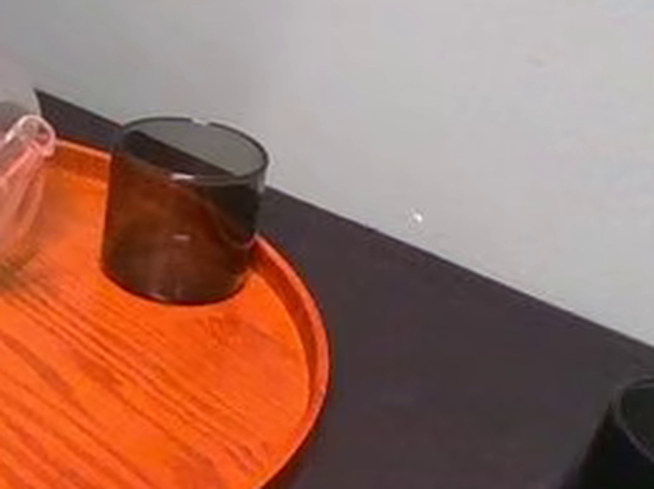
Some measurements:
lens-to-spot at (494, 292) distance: 514 mm
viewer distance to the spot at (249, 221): 419 mm
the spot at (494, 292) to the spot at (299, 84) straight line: 161 mm
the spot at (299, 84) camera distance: 568 mm
